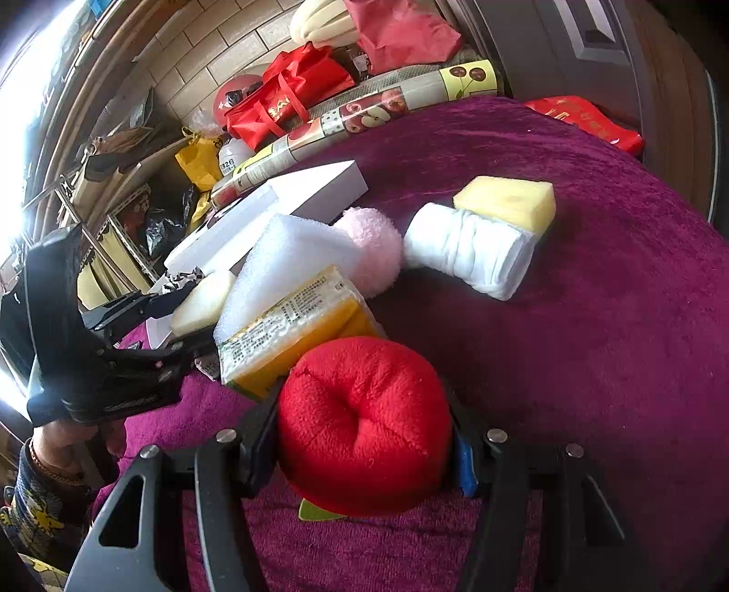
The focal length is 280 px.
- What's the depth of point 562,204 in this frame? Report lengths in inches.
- Approximately 6.0 inches
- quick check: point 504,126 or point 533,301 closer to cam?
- Point 533,301
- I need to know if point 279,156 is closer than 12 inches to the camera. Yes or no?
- No
